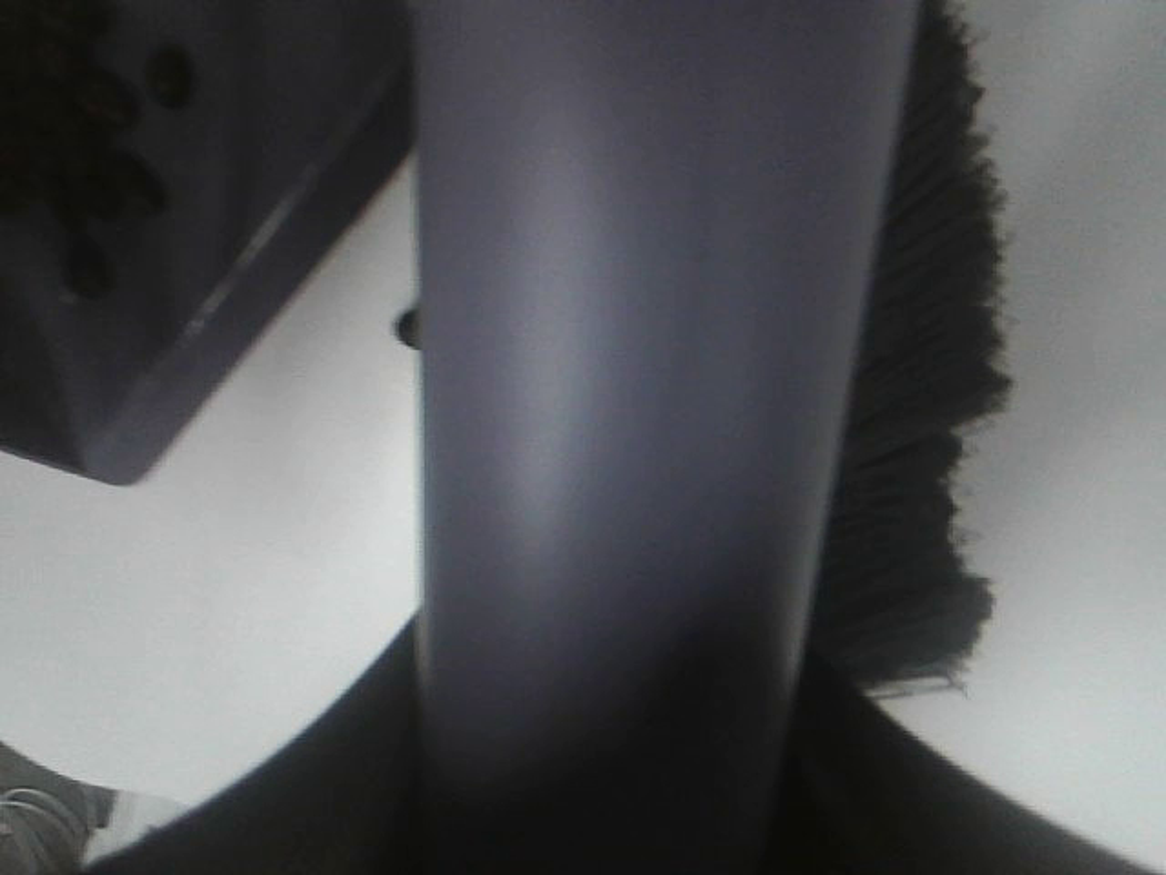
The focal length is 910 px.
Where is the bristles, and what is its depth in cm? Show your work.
Position in the image: (911, 456)
Edges: (891, 684), (979, 129)
Size in pixels = sqrt((979 - 891)^2 + (684 - 129)^2) = 562 px
Actual size ≈ 8.3 cm
Depth = focal length * actual size / size in pixels = 910 * 8.3 / 562 = 13.4 cm
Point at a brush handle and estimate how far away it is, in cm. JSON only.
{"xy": [640, 400], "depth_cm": 6.4}
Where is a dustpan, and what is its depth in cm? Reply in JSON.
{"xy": [203, 237], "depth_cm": 13.9}
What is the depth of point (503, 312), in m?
0.065
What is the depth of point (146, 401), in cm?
15.6
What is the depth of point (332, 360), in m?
0.145
